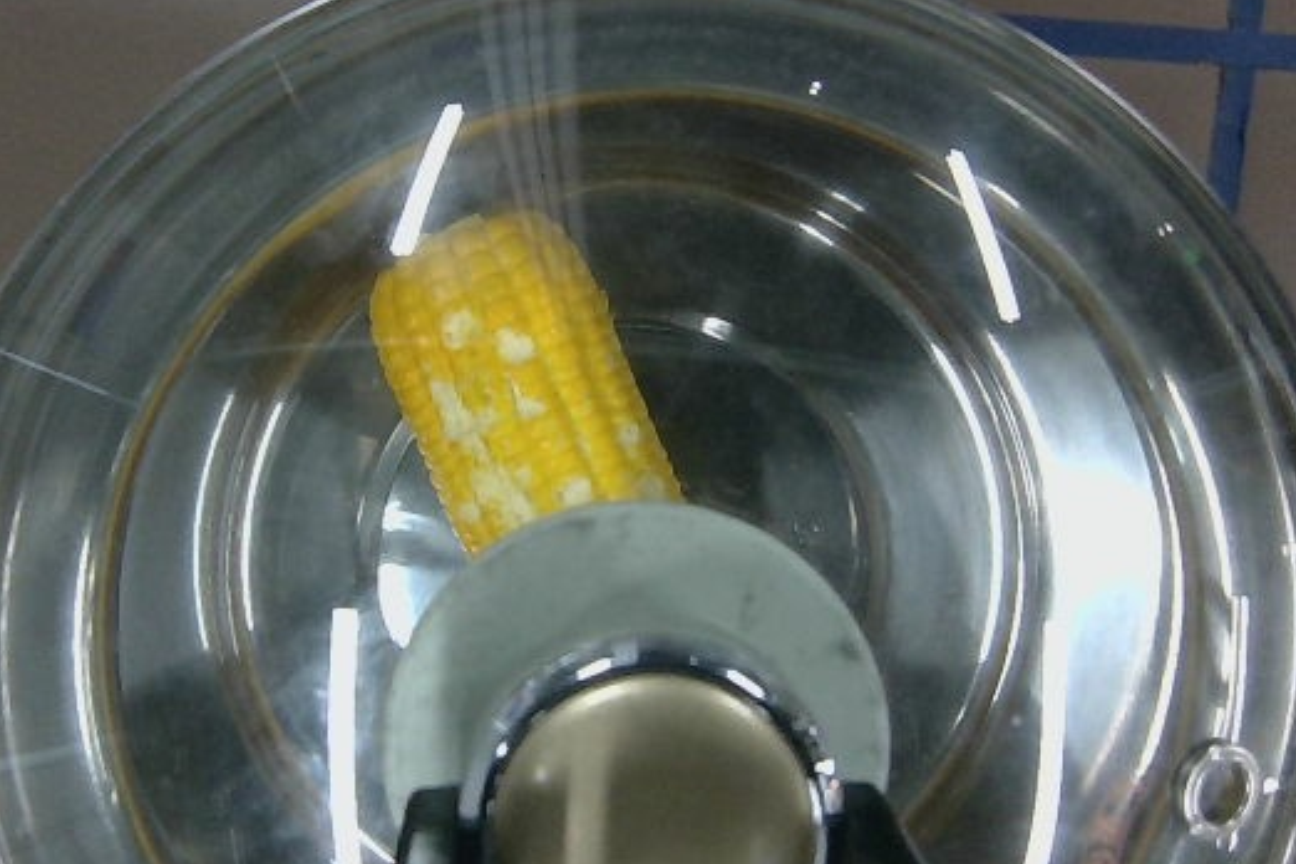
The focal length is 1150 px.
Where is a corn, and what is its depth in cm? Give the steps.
Pixel: (502, 371)
Endpoints: (408, 423), (618, 340)
Span in pixels = sqrt((618 - 408)**2 + (423 - 340)**2) = 226 px
Physical span ~ 4.7 cm
Depth = focal length * physical span / span in pixels = 1150 * 4.7 / 226 = 23.9 cm
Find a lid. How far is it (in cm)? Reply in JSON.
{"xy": [1046, 482], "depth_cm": 24.1}
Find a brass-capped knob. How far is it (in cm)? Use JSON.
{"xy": [649, 818], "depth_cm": 13.4}
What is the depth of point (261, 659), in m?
0.260
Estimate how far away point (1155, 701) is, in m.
0.218
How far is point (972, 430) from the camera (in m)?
0.256
